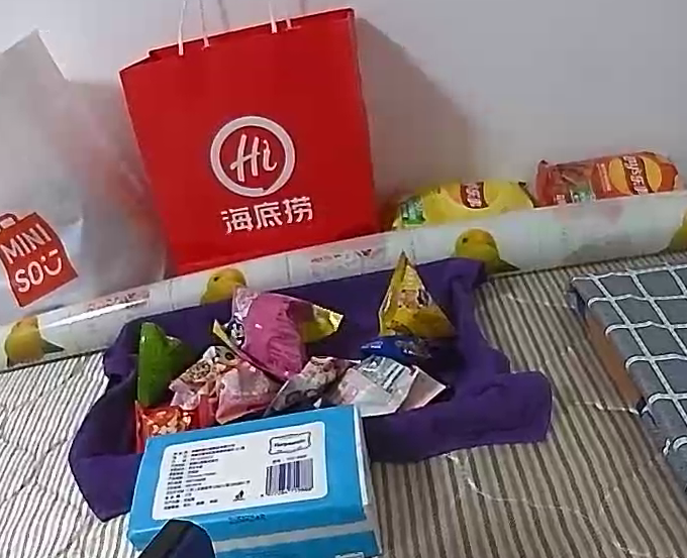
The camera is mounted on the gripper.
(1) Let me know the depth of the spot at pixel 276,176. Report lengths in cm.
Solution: 61.1 cm.
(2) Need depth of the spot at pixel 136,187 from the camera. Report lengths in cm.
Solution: 68.6 cm.
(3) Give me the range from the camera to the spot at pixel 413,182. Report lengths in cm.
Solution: 73.9 cm.
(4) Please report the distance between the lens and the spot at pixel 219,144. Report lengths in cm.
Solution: 59.4 cm.
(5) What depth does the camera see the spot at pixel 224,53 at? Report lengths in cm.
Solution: 55.1 cm.
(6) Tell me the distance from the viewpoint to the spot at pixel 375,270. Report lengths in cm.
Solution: 59.8 cm.
